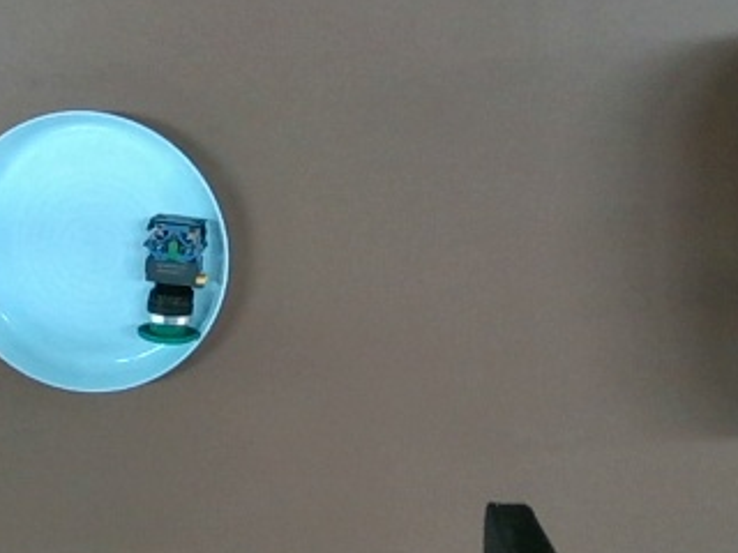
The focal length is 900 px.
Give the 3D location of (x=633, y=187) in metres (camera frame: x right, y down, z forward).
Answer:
(0.163, -0.056, 0.570)

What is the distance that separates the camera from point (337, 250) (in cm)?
57.9

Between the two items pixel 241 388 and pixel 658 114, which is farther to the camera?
pixel 241 388

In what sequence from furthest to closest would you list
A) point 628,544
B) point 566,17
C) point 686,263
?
point 628,544 → point 686,263 → point 566,17

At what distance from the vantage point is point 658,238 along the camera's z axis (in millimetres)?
578

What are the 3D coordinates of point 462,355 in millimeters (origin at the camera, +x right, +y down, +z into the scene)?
(59, 50, 597)

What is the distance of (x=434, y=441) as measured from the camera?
0.611 m

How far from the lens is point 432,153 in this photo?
0.564m

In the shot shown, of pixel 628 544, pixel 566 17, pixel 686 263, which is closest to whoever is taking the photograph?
pixel 566 17

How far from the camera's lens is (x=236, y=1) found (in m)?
0.539

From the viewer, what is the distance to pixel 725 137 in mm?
563

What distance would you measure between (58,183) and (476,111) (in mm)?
271

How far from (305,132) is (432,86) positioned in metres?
0.084

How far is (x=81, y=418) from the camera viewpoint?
0.607 meters

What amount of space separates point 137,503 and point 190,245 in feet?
0.643

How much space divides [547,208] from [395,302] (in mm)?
113

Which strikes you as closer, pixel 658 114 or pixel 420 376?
pixel 658 114

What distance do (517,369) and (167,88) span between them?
290mm

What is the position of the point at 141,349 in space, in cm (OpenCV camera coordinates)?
(-15.1, 4.8, 58.8)

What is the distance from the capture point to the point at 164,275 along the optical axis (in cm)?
54.8

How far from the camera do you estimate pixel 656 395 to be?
604 mm

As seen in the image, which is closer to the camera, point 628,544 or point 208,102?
point 208,102

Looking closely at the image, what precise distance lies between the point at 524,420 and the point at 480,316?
76mm
